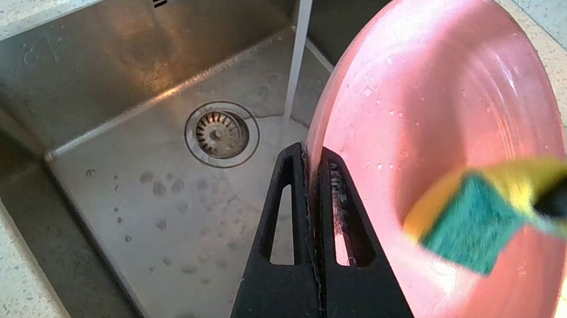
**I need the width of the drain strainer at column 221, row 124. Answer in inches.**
4.5 in.

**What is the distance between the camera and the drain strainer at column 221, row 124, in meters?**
0.587 m.

